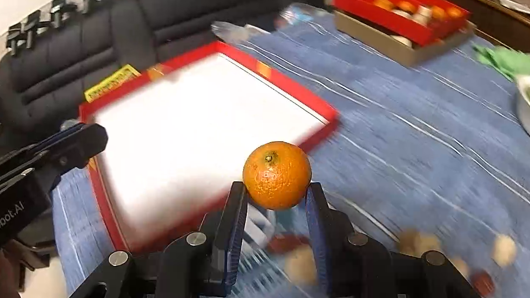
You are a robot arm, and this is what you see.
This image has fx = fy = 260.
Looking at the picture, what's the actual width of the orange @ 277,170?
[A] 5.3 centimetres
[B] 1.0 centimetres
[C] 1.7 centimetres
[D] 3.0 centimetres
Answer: D
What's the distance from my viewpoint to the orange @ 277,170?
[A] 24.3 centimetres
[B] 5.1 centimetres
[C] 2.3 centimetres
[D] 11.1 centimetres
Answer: D
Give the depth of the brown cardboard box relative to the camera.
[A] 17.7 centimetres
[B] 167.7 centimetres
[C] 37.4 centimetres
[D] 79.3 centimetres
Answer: C
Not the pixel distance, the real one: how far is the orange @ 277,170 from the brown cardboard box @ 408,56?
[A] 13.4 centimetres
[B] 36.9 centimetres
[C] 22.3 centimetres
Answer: B
